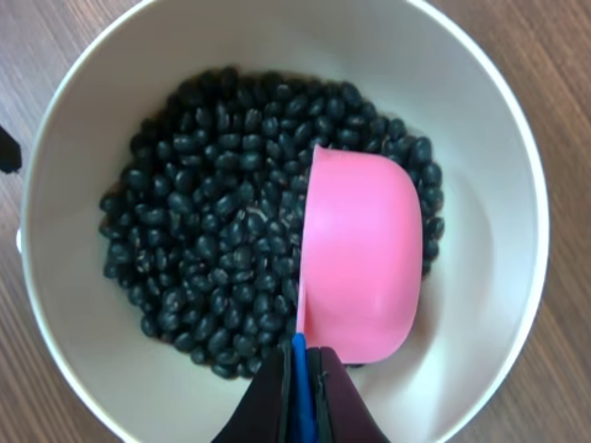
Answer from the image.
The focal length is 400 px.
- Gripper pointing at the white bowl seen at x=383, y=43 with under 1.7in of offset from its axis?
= No.
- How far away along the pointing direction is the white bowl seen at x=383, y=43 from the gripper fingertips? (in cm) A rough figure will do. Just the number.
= 8
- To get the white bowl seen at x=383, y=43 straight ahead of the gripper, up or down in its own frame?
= up
